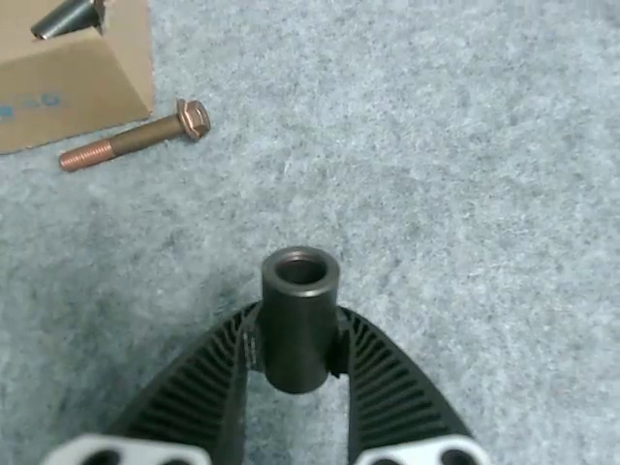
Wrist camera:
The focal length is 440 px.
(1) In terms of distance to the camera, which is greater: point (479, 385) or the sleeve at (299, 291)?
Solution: point (479, 385)
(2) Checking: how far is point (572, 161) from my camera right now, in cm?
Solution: 18.8 centimeters
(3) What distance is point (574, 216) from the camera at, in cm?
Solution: 17.5 centimeters
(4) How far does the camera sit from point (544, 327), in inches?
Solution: 6.2 inches
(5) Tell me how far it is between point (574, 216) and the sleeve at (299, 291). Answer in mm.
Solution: 130 millimeters
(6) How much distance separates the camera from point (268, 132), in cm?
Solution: 21.4 centimeters
